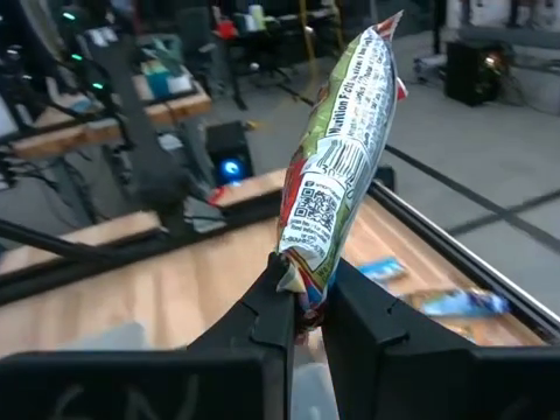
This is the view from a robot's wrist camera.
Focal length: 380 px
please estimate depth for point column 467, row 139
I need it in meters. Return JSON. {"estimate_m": 2.815}
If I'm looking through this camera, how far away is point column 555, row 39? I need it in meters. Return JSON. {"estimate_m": 2.734}
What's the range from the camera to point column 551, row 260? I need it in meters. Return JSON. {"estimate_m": 1.664}
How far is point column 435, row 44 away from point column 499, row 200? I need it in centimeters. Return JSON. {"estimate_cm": 317.6}
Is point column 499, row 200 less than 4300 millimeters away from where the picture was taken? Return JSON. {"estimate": true}
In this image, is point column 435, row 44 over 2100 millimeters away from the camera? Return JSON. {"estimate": true}
